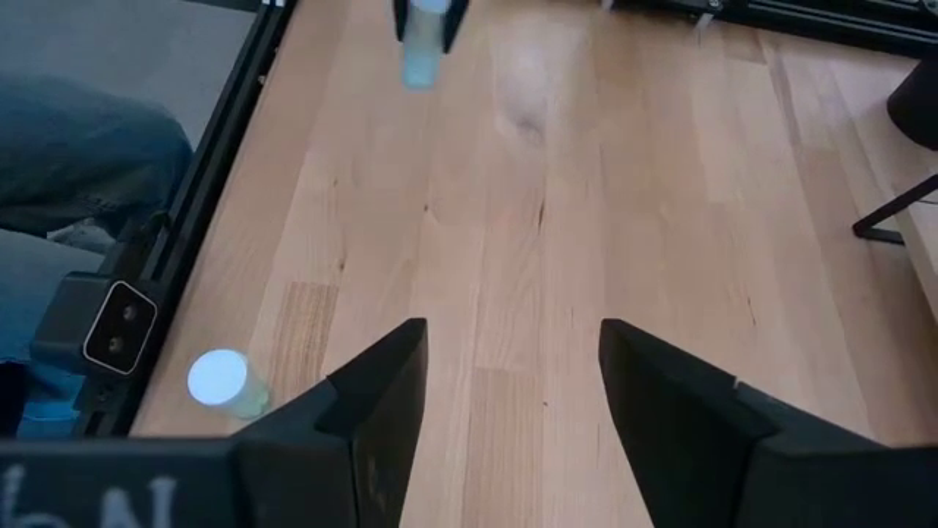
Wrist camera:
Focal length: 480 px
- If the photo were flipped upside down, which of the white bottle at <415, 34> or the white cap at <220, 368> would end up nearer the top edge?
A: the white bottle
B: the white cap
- B: the white cap
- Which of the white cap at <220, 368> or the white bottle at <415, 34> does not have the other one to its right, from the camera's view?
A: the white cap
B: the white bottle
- B: the white bottle
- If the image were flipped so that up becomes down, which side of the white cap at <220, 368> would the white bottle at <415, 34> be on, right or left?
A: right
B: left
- A: right
